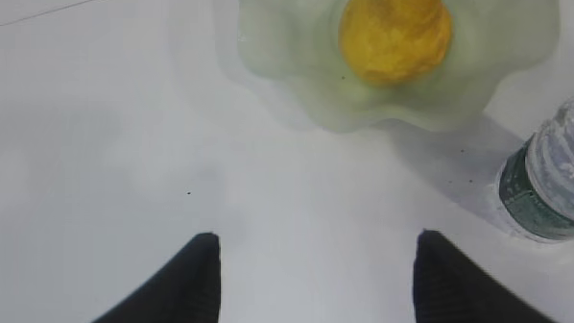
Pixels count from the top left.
> does the green plate located at (279,40) fall within 60 cm of gripper tips
Write 1 for yes and 0 for no.
1
> does the pear located at (395,23) fall within 13 cm of gripper tips
Write 1 for yes and 0 for no.
0
